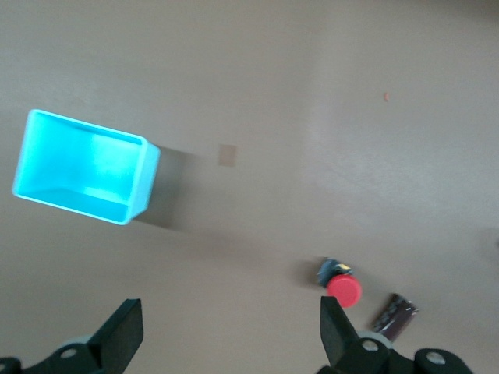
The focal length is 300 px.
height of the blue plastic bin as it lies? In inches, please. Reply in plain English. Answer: Its top is 2.7 inches up.
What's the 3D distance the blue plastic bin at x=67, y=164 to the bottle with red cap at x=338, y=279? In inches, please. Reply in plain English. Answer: Just about 15.5 inches.
